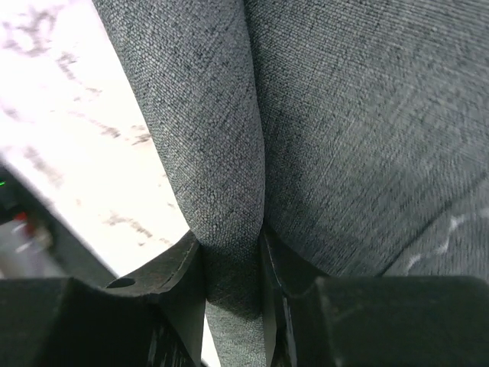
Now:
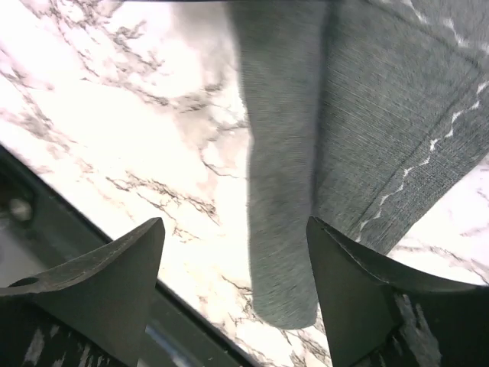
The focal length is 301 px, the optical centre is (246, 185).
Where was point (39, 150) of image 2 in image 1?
[42, 180]
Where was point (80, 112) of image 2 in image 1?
[58, 144]
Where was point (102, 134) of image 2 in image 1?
[78, 166]
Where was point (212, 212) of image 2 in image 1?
hidden
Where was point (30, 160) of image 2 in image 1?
[40, 190]
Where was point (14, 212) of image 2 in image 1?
[42, 237]
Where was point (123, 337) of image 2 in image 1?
on the gripper
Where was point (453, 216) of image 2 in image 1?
out of view
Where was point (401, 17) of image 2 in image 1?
out of view
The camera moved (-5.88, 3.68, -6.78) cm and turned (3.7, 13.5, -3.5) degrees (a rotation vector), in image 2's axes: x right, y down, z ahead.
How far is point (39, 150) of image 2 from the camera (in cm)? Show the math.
Same point in image 1: (42, 180)
Lens distortion: small
Corrected for the turn = (42, 180) rotated by (-3.7, -13.5, 3.5) degrees = (-84, 183)
Shift in x = -84 - 39 = -123 px
Pixels from centre = -84 - 246 = -330 px
Depth = (focal length × move right - pixels from centre × move ahead) / shift = (301 × (-5.88) - (-330) × (-6.78)) / (-123) = (-1769.88 - 2237.4) / (-123) = -4007.28 / (-123) = 32.6 cm
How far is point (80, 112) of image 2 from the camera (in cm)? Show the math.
Same point in image 1: (58, 144)
Lens distortion: small
Corrected for the turn = (58, 144) rotated by (-3.7, -13.5, 3.5) degrees = (-54, 141)
Shift in x = -54 - 80 = -134 px
Pixels from centre = -54 - 246 = -300 px
Depth = (focal length × move right - pixels from centre × move ahead) / shift = (301 × (-5.88) - (-300) × (-6.78)) / (-134) = (-1769.88 - 2034) / (-134) = -3803.88 / (-134) = 28.4 cm
